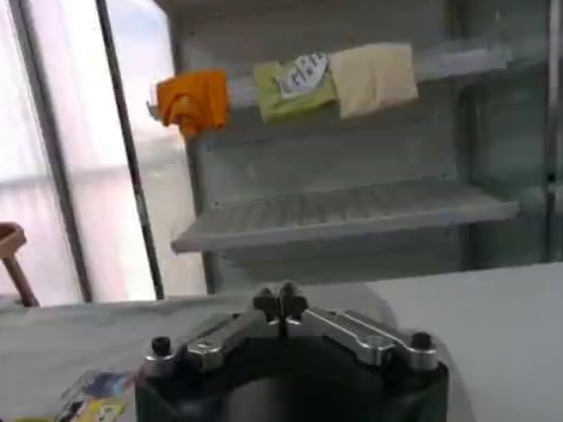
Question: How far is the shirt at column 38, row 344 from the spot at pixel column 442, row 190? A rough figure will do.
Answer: 1.1 m

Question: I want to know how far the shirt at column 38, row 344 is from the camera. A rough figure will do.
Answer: 0.5 m

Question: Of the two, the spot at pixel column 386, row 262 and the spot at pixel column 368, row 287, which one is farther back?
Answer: the spot at pixel column 386, row 262

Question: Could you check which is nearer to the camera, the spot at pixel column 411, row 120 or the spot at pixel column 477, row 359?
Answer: the spot at pixel column 477, row 359

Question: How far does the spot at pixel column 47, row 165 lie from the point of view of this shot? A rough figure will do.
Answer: 1.7 m

